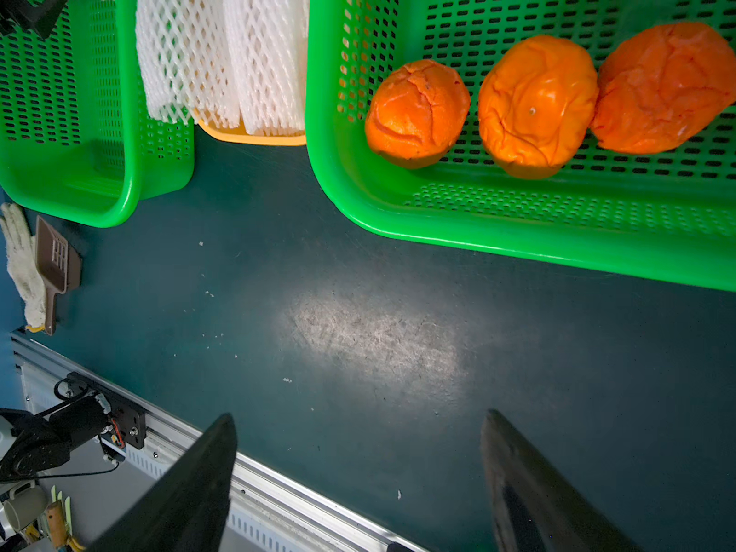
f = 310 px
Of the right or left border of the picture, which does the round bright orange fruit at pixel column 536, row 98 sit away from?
left
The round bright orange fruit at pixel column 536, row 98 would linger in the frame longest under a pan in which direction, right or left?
right
